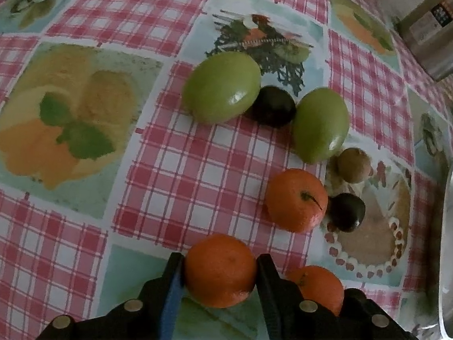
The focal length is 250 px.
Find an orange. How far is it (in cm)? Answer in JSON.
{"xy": [219, 270], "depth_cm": 10.7}
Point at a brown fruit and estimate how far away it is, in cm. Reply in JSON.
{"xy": [352, 163], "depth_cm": 15.2}
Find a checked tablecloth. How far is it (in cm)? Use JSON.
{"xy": [173, 162], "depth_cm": 14.4}
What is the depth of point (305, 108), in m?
0.14
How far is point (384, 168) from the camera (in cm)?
18.3
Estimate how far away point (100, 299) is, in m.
0.12
